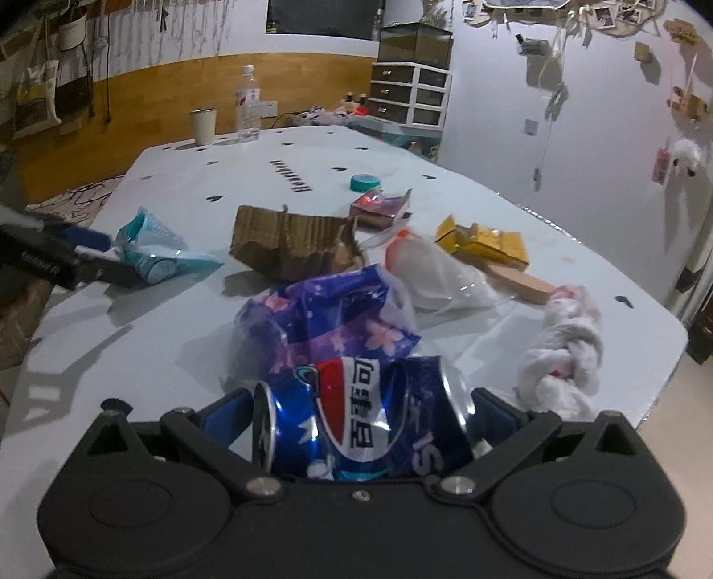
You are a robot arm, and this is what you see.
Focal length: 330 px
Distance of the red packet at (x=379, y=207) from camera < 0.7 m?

yes

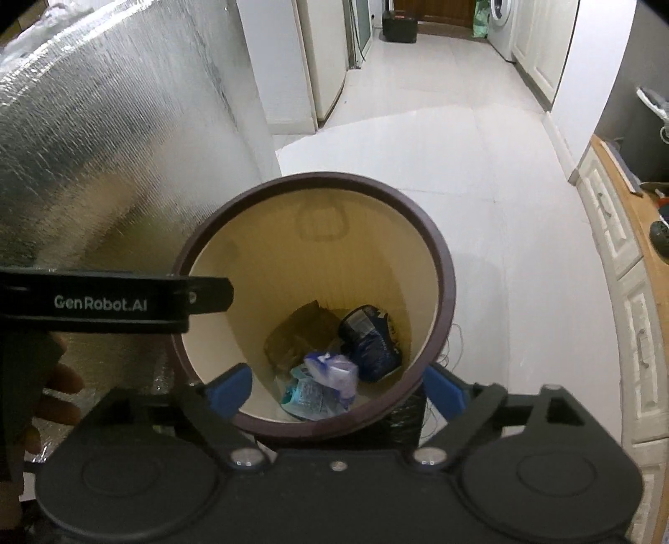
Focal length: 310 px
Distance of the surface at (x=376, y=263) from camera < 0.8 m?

yes

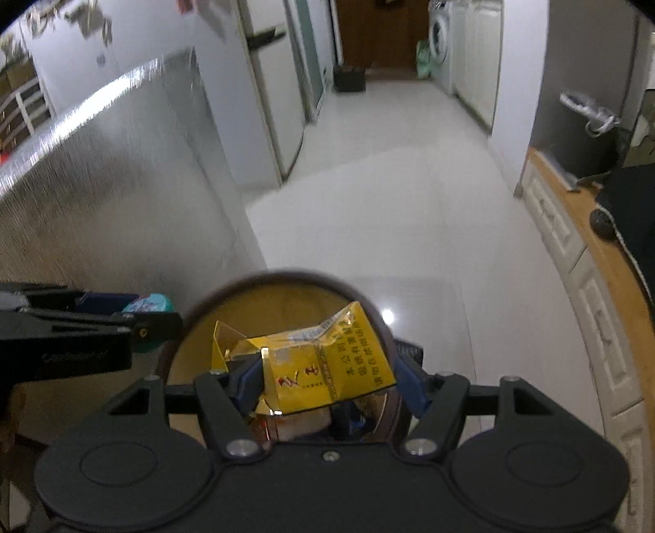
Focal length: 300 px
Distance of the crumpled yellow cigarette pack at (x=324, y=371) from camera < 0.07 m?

no

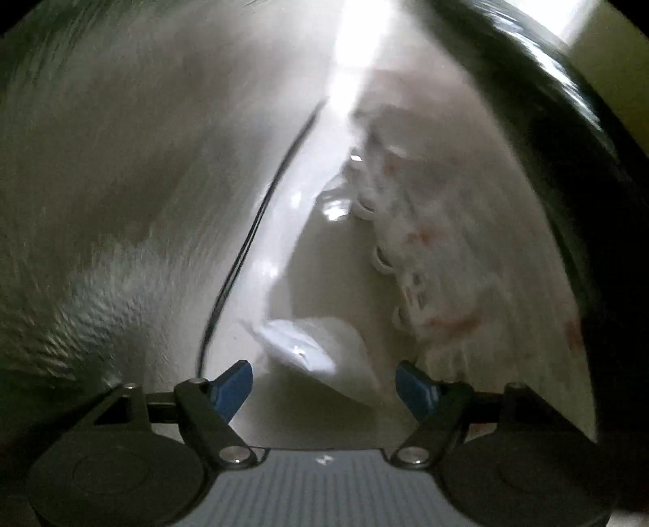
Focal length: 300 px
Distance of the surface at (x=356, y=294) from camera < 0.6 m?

yes

